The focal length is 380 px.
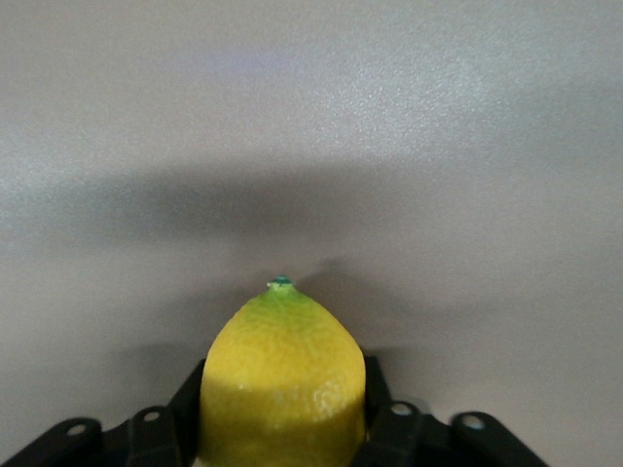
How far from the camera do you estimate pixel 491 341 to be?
0.158 m

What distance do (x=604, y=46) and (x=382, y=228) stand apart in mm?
101

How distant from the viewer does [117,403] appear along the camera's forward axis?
0.171m

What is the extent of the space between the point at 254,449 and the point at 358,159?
0.103 m

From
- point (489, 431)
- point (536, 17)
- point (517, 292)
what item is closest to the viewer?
point (489, 431)

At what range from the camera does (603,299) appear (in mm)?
152

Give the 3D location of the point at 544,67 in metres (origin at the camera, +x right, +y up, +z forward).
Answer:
(0.083, 0.061, 0.135)

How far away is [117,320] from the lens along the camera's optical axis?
16.2 cm

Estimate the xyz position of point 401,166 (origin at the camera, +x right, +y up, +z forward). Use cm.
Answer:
(3.4, 2.6, 14.4)

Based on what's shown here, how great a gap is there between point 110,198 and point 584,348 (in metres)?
0.206

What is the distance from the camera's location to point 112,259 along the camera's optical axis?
15.6cm

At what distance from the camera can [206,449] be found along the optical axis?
0.113 metres

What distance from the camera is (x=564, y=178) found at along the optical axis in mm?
143

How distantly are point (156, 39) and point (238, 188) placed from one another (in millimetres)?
62

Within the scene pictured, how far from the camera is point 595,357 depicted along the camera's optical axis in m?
0.158

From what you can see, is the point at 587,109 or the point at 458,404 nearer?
the point at 587,109

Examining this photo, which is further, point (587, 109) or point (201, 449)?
point (587, 109)

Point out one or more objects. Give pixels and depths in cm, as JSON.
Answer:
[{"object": "yellow lemon", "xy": [283, 344], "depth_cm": 11.7}]
